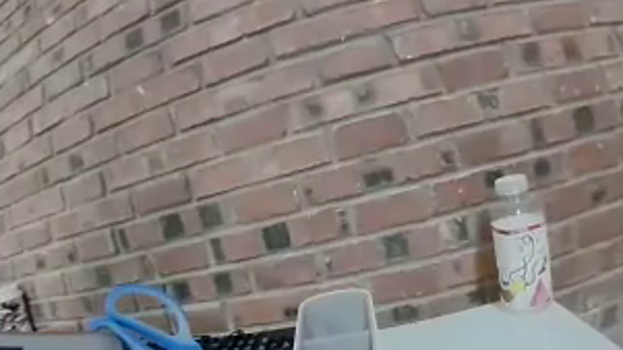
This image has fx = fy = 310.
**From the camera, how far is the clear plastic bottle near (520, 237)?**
In camera coordinates, the clear plastic bottle near (520, 237) has a depth of 32.6 centimeters.

